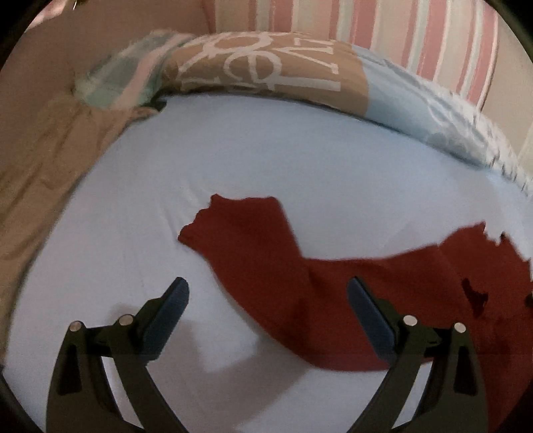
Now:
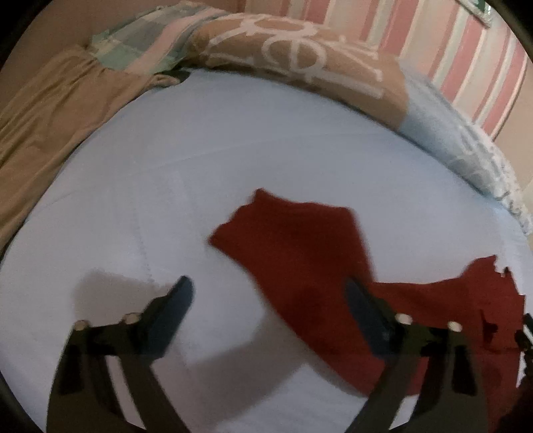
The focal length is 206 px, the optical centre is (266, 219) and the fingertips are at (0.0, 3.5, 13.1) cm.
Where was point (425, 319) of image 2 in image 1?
[400, 297]
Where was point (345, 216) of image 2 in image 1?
[273, 203]
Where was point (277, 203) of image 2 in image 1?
[227, 203]
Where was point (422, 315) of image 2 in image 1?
[395, 292]
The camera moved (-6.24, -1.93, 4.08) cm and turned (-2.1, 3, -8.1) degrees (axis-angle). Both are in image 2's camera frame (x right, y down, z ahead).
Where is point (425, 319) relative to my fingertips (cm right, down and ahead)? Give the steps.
Same point in image 1: (400, 297)
Lens distortion: too large to triangulate
Depth by eye ≈ 14.5 cm
Right of the camera ≈ 16.4 cm
Down from the camera ≈ 10.3 cm
From the fingertips = (right, down, depth) - fingertips = (16.4, 10.3, 14.5) - (0.0, 3.5, 13.1) = (16.4, 6.8, 1.4) cm
Between the fingers? no
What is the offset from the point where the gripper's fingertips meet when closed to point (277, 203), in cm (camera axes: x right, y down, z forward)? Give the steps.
Same point in image 1: (227, 203)
Lens distortion: small
Without the rotation = (227, 203) rotated by (2.1, -3, 8.1) degrees = (219, 189)
Disparity in x = 219 - 277 = -58 px
Pixels from centre = 219 - 266 = -47 px
Depth = (focal length * move right - pixels from centre * move ahead) / disparity = (206 * (-6.24) - (-47) * 4.08) / (-58) = (-1285.44 - (-191.76)) / (-58) = -1093.68 / (-58) = 18.9 cm
Right of the camera = (x - centre x) * depth / focal length = (277 - 266) * 18.9 / 206 = 1.0 cm
Down from the camera = (y - centre y) * depth / focal length = (203 - 219) * 18.9 / 206 = -1.5 cm
From the fingertips = (right, down, depth) - fingertips = (1.0, -1.5, 18.9) - (0.0, 3.5, 13.1) = (1.0, -5.0, 5.8) cm
Between the fingers? no
